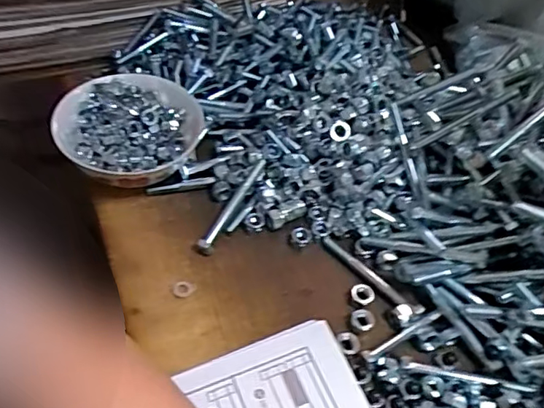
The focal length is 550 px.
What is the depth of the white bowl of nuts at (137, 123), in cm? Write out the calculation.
Endpoints: (50, 126), (205, 126)
True span ≈ 14.5 cm
Span in the image = 205 - 50 = 155 px
Distance from the camera = focal length × true span / span in the image = 550 × 14.5 / 155 = 51.5 cm
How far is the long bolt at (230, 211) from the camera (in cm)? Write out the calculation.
Endpoints: (262, 157), (200, 252)
True span ≈ 10.3 cm
Span in the image = √((262 - 200)² + (252 - 157)²) = 113 px
Distance from the camera = focal length × true span / span in the image = 550 × 10.3 / 113 = 50.1 cm
